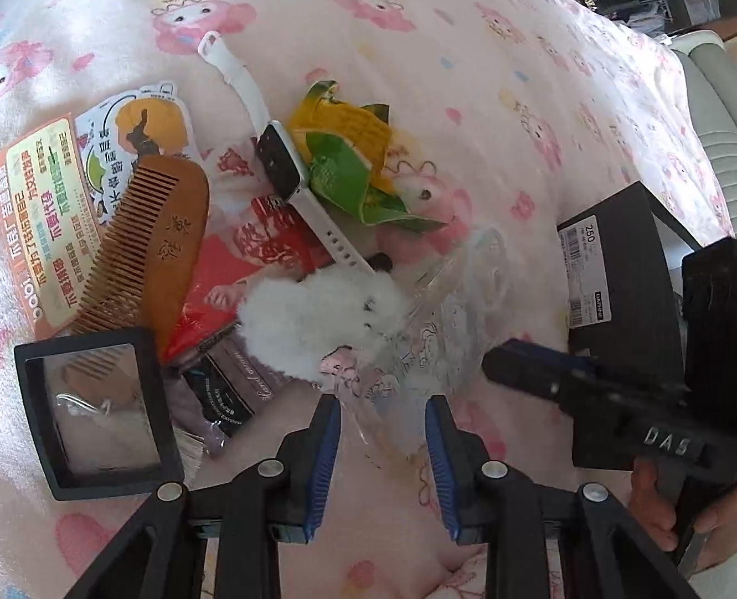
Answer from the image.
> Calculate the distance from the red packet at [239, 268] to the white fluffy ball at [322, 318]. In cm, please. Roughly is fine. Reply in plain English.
Straight-line distance, the red packet at [239, 268] to the white fluffy ball at [322, 318]: 6 cm.
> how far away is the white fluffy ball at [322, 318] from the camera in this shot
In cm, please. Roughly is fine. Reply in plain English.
Along the camera's viewing axis, the white fluffy ball at [322, 318] is 12 cm out.
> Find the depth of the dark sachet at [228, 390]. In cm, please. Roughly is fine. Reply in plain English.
The distance from the camera to the dark sachet at [228, 390] is 14 cm.
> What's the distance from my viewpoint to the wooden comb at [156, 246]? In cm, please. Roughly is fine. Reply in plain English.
The estimated depth of the wooden comb at [156, 246] from the camera is 13 cm.
